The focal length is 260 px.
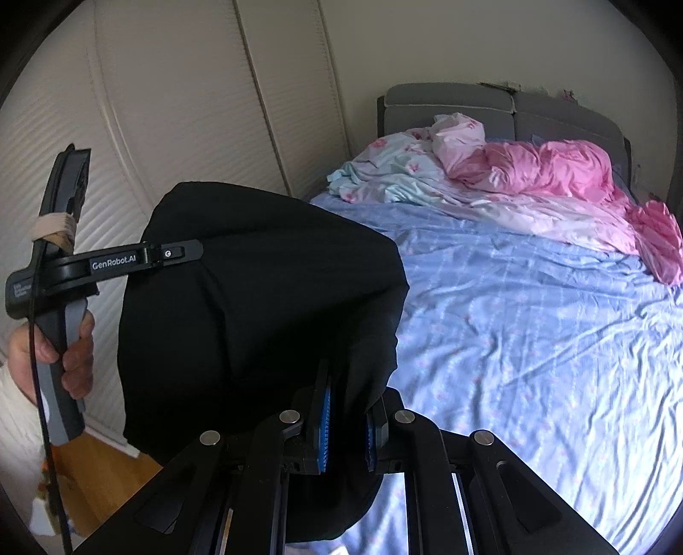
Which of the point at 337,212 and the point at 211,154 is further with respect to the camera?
the point at 211,154

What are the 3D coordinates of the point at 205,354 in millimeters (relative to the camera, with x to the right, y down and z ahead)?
(-108, 47, 179)

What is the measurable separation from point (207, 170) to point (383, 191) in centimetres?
86.1

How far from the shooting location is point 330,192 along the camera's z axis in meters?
1.009

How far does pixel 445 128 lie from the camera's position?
919 mm

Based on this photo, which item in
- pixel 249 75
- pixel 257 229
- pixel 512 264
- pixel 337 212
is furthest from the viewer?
pixel 249 75

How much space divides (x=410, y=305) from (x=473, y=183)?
50.7 centimetres

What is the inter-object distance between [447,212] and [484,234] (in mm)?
155

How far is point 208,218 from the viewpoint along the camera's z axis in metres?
0.212

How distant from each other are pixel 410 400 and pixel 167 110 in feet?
4.441

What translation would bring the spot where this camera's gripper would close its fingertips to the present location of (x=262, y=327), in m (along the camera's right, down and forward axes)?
(-0.059, -0.013, 0.048)

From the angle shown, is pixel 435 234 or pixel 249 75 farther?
pixel 249 75

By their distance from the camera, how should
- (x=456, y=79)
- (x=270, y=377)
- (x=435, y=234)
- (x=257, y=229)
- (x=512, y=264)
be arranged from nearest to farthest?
(x=270, y=377)
(x=257, y=229)
(x=512, y=264)
(x=435, y=234)
(x=456, y=79)

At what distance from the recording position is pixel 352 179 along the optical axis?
1024mm

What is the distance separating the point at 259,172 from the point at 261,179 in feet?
0.158

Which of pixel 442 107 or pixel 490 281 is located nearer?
pixel 490 281

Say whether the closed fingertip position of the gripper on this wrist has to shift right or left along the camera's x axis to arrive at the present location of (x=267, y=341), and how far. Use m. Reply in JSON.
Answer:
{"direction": "left", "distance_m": 0.054}

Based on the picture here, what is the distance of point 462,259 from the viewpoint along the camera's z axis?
0.560 m

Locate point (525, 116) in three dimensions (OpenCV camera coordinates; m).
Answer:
(1.134, -1.106, 1.067)

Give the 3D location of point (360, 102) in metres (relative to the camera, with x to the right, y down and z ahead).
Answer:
(0.133, -1.559, 1.732)

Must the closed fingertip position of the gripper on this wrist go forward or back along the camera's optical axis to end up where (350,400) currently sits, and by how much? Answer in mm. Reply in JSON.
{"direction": "back", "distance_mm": 38}

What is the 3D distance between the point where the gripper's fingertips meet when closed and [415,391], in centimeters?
32.4

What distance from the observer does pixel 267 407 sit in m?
0.155

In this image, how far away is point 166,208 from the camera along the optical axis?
0.213 m

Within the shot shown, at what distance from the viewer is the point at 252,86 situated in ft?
3.524

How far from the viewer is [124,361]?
169 millimetres

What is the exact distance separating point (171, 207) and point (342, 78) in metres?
2.195
